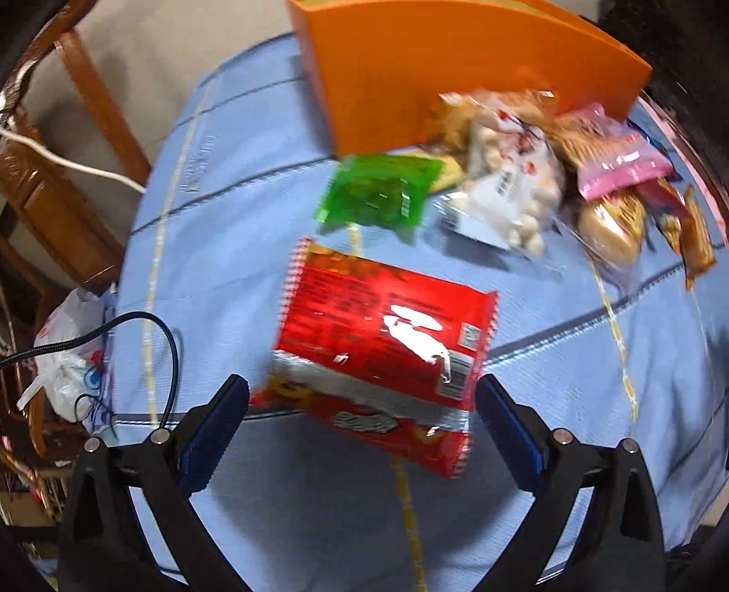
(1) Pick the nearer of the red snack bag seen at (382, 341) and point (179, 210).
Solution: red snack bag seen at (382, 341)
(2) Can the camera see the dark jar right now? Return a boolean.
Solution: false
